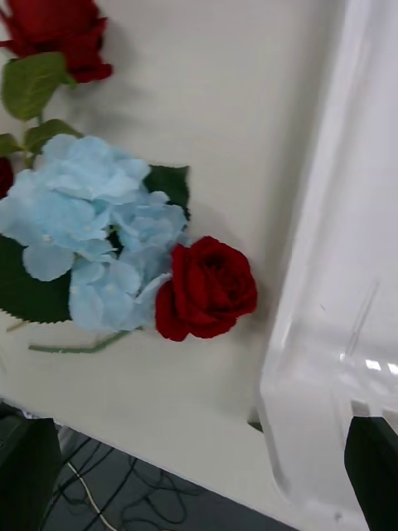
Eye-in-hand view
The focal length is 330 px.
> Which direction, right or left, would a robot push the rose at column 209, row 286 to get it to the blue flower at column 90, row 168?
left
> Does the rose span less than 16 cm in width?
yes
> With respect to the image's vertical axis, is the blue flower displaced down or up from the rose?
up
